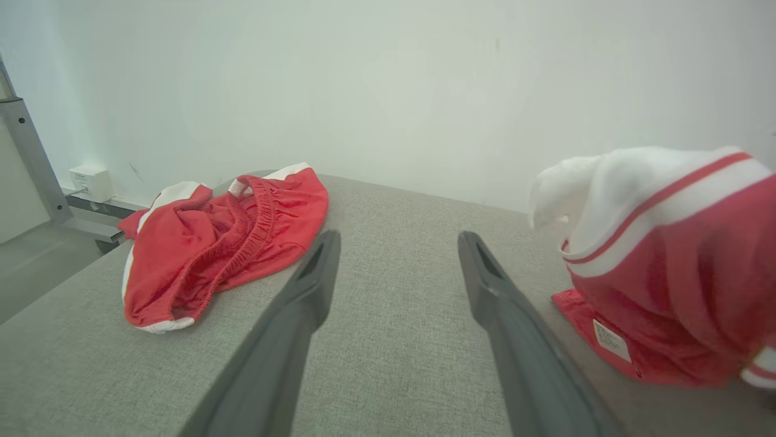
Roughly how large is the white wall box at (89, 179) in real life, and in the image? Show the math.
Actual span ~ 10.9 cm
Edges: (85, 164), (97, 201)
Span in the image = sqrt((97 - 85)**2 + (201 - 164)**2) = 39 px
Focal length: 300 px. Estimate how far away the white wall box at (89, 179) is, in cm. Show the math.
Distance = focal length * actual span / span in the image = 300 * 10.9 / 39 = 83.8 cm
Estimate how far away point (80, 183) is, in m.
0.809
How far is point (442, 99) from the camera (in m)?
0.583
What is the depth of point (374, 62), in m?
0.574
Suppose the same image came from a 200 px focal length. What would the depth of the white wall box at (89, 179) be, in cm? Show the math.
Distance = focal length * actual span / span in the image = 200 * 10.9 / 39 = 55.9 cm
